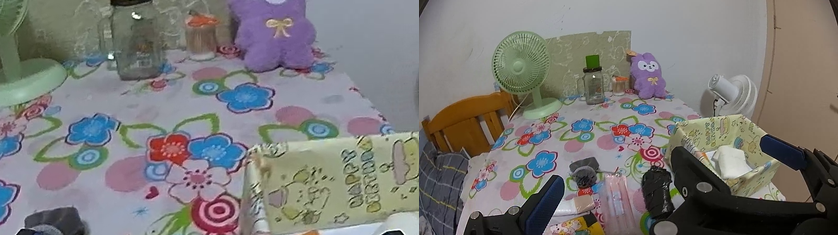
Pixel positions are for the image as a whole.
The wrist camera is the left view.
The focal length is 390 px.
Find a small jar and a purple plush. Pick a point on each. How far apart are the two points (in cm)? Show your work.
Small jar: at (201, 35), depth: about 68.0 cm
Purple plush: at (273, 16), depth: about 62.6 cm
Offset across the image: about 12.4 cm
Depth offset = 68.0 - 62.6 = 5.4 cm
Total distance = sqrt(offset across the image^2 + depth offset^2) = sqrt(12.4^2 + 5.4^2) = 13.5 cm
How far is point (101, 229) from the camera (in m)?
0.351
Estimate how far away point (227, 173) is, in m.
0.416
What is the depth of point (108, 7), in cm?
72.4
